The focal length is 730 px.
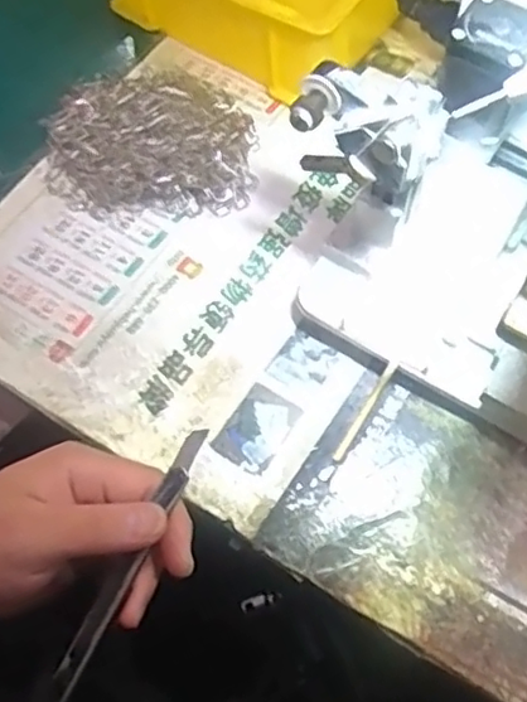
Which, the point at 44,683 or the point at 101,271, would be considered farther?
the point at 101,271

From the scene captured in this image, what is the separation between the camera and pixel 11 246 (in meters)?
0.44

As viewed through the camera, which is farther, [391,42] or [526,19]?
[391,42]

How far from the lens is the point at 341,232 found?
1.328ft

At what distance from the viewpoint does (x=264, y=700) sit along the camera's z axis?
0.45 meters

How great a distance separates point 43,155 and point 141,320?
0.426 feet

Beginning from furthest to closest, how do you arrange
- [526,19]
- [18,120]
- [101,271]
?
1. [18,120]
2. [101,271]
3. [526,19]

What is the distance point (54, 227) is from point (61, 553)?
0.673ft

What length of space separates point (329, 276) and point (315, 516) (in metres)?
0.13

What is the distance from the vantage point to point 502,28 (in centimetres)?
36.0

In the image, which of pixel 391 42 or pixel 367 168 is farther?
pixel 391 42

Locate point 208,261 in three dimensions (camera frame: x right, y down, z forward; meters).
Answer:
(-0.031, -0.051, 0.437)

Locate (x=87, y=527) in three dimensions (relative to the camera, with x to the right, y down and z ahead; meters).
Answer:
(-0.076, 0.078, 0.324)

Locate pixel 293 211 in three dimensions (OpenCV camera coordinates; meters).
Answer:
(0.019, -0.084, 0.450)

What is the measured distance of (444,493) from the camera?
368mm

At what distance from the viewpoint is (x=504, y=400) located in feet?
1.14

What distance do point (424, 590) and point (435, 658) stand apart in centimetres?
3.2

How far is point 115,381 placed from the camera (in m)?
0.40

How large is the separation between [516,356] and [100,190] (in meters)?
0.26

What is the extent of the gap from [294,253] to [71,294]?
12.9 cm

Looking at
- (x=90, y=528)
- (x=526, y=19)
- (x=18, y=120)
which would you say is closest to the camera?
(x=90, y=528)

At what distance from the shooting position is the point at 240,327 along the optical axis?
41.7cm

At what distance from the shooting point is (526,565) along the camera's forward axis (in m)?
0.35
